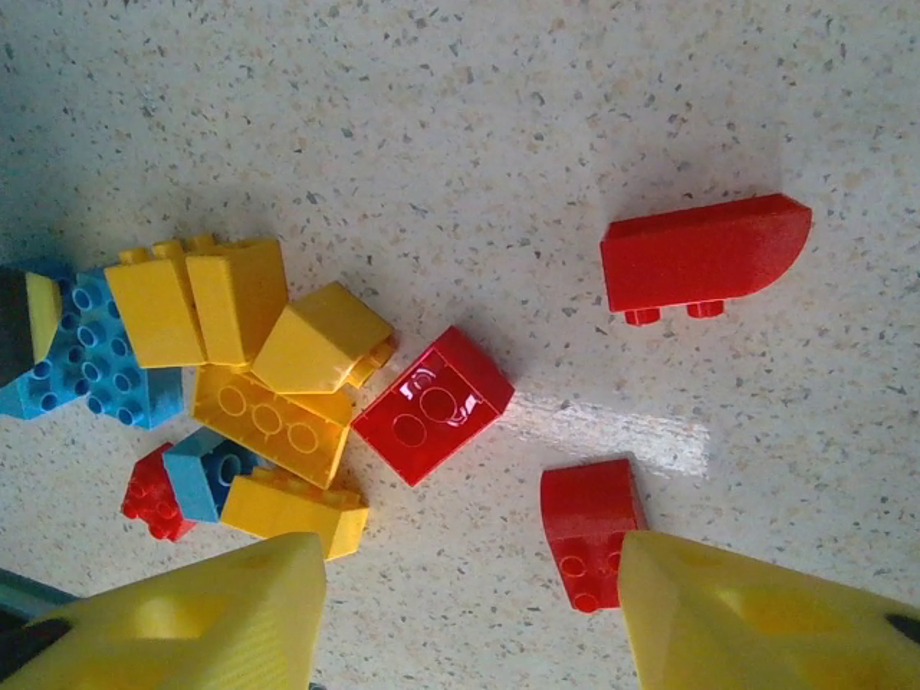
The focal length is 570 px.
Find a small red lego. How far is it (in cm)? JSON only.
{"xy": [590, 525], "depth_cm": 18.8}
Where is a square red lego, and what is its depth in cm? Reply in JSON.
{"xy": [431, 406], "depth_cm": 18.7}
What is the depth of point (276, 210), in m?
0.20
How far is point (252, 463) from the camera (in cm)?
24.5
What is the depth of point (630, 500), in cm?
18.6
